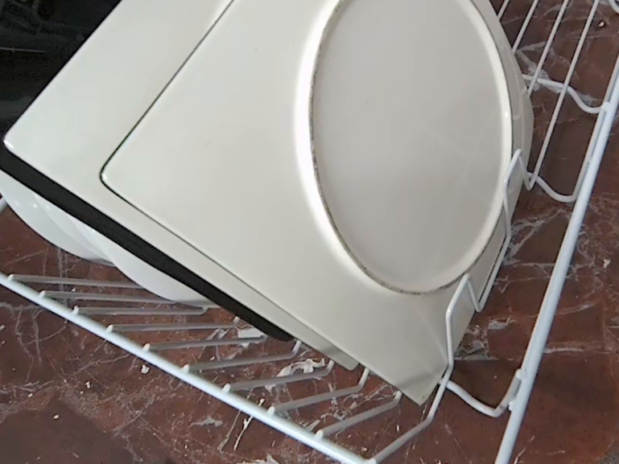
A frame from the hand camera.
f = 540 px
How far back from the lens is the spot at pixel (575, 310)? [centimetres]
33.2 centimetres
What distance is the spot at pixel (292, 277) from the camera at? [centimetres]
23.8 centimetres
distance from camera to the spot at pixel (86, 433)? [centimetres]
42.9 centimetres
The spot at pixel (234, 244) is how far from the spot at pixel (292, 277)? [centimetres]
2.9 centimetres
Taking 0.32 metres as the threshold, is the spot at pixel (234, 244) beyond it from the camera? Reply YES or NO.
NO
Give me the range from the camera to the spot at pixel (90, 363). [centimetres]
45.5 centimetres
